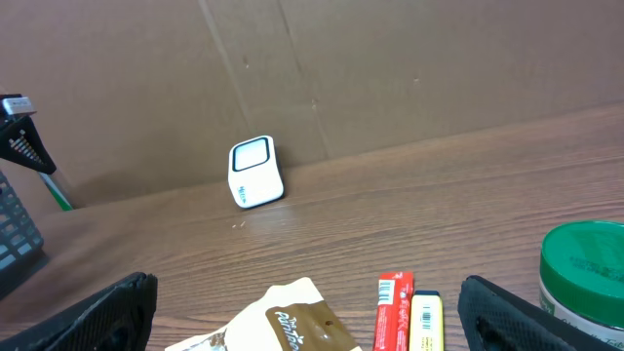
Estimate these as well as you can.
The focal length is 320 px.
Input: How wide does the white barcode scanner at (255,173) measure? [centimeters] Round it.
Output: Probably around 9 centimeters.
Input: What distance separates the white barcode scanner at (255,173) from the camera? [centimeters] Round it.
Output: The depth is 54 centimeters.
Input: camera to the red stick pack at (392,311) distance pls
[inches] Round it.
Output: Roughly 11 inches from the viewpoint.
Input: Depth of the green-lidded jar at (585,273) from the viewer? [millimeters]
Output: Depth: 175 millimeters.
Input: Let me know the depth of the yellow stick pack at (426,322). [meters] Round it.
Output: Roughly 0.26 meters from the viewpoint.
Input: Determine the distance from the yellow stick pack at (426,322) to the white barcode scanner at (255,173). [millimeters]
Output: About 360 millimeters.
